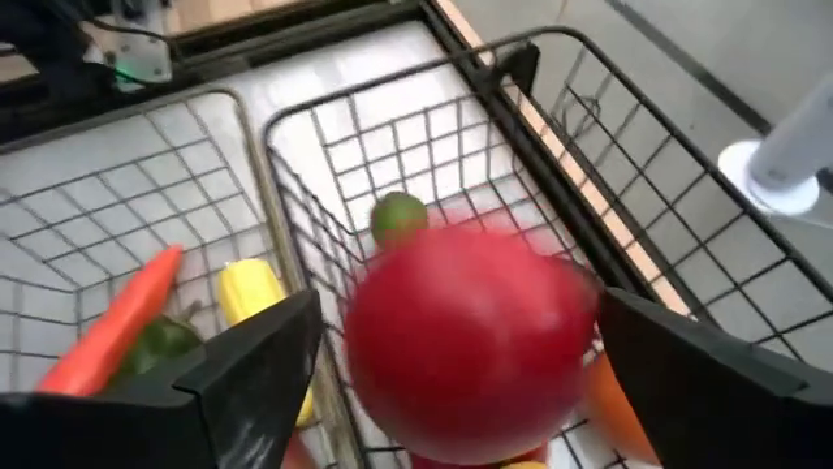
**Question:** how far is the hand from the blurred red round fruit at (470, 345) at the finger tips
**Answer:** around 1.0 inches

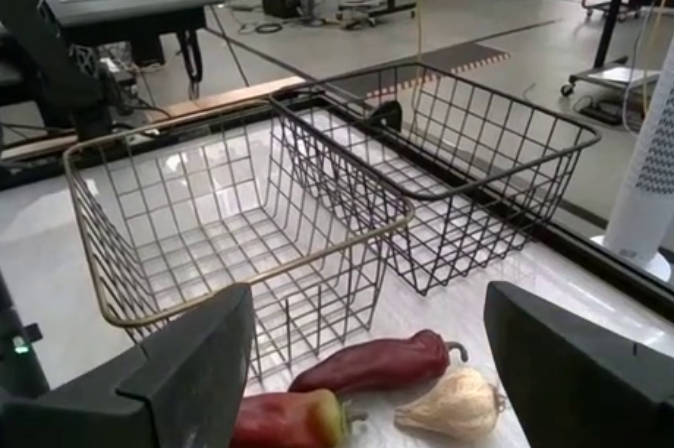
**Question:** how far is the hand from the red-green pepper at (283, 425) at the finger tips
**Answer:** around 9.4 inches

